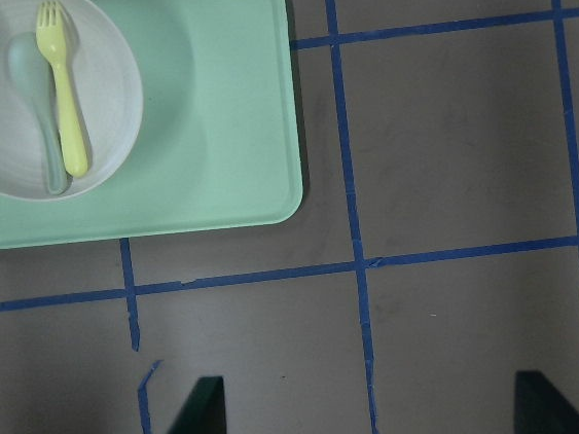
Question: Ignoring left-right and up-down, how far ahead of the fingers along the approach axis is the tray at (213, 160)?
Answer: 35.1cm.

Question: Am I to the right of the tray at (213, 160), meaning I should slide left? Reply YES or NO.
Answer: YES.

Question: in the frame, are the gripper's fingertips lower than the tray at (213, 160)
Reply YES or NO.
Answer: YES.

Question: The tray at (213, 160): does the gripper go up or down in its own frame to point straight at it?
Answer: Up.

